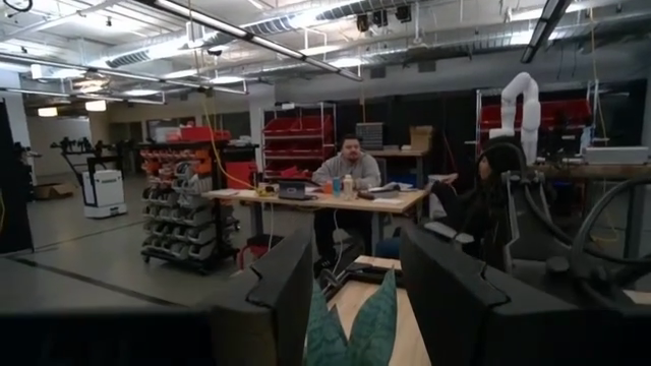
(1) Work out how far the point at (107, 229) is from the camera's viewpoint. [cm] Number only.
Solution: 485
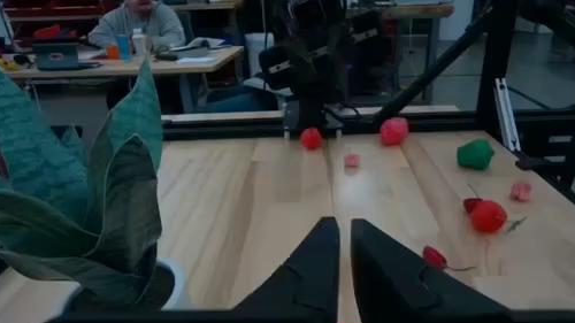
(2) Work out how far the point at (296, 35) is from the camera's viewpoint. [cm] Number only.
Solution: 57
